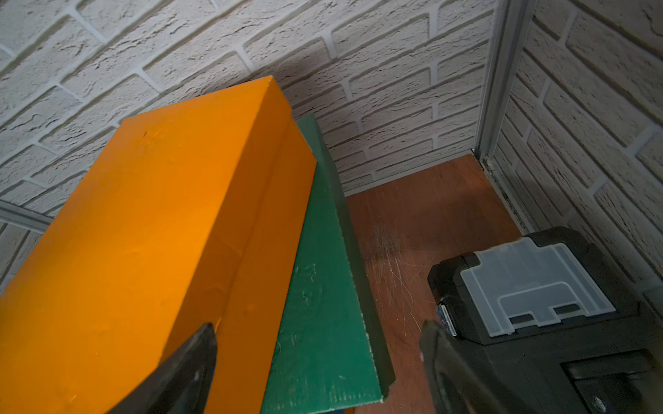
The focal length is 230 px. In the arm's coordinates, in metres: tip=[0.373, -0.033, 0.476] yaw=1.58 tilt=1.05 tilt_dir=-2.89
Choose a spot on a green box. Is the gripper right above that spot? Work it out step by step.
Green box: pixel (332, 370)
Spot straight below the gripper: (382, 346)
Error right in the picture: about -0.039 m
Error up in the picture: about -0.016 m
Picture right, in the arm's axes = (cos(yaw), sin(yaw)) = (cos(1.58), sin(1.58)) = (-0.009, 1.000)
Picture up, in the arm's axes = (-sin(yaw), cos(yaw)) = (-1.000, -0.009)
Move = error right * picture right + error up * picture up = -0.039 * (-0.009, 1.000) + (-0.016) * (-1.000, -0.009) = (0.016, -0.039) m
Goal = tip + move = (0.373, -0.033) + (0.016, -0.039) = (0.389, -0.072) m
Distance to move = sqrt(0.016^2 + (-0.039)^2) = 0.042 m
Lined up (within 0.02 m)? 0.042 >= 0.02, so no
